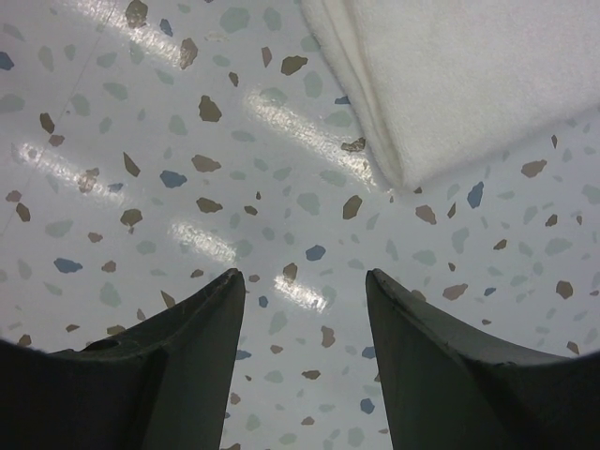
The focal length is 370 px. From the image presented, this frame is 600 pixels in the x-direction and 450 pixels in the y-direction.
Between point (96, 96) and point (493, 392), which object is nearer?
point (493, 392)

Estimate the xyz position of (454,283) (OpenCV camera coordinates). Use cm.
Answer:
(12.4, 4.5, 31.0)

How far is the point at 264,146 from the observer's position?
0.27 meters

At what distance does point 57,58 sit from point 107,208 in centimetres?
10.6

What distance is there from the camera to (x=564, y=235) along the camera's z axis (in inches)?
12.34

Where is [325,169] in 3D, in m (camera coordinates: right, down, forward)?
(0.014, -0.047, 0.282)

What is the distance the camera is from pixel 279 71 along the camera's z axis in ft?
0.87

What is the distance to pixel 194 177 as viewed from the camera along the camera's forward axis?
0.893ft

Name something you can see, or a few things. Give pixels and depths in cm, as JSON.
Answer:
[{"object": "folded white cloth", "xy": [469, 75], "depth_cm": 24.6}]

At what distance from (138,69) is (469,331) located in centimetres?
26.8

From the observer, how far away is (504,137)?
255mm

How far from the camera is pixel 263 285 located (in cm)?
29.2

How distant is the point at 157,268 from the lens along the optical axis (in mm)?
281

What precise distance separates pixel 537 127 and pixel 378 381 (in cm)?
23.6

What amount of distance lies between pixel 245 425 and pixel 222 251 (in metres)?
0.15

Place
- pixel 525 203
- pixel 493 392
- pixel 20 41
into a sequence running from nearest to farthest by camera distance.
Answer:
1. pixel 493 392
2. pixel 20 41
3. pixel 525 203

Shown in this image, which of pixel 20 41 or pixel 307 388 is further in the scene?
pixel 307 388

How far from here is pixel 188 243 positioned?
28.0cm
